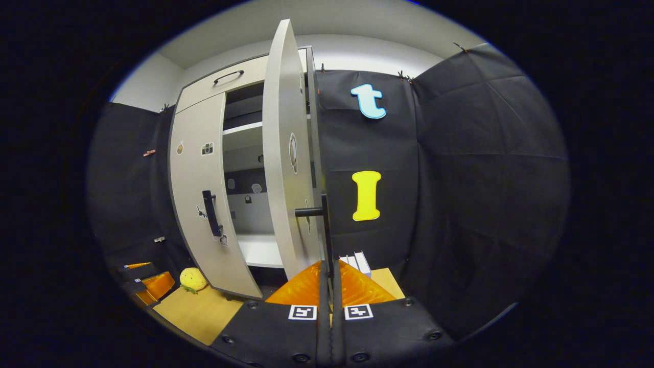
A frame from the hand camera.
farther from viewpoint the point at x=243, y=83 vs the point at x=368, y=118: The point at x=368, y=118.
the point at x=246, y=254 depth: 19 inches.
the point at x=465, y=192 observed depth: 21 inches.
est. distance the point at x=368, y=118 to the point at x=281, y=236: 30 inches.
the point at x=281, y=236 depth from viewpoint: 5 inches.
direct distance the point at x=428, y=107–the point at x=375, y=119: 12 inches.
